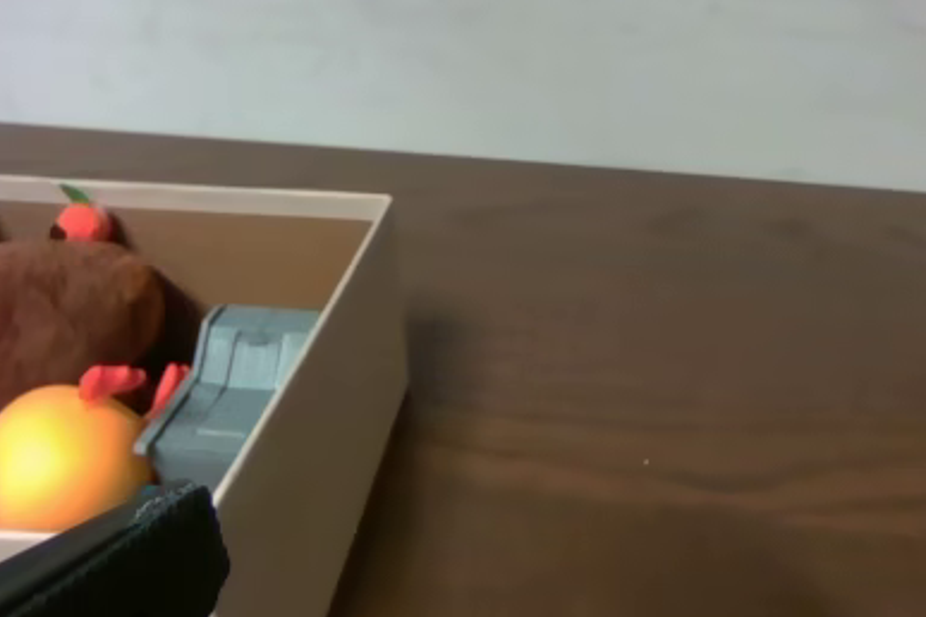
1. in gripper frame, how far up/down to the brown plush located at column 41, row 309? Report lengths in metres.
0.056 down
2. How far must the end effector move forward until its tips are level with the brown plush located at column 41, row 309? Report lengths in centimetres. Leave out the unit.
17.2
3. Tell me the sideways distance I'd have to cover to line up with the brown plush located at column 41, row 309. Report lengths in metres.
0.193 to the left
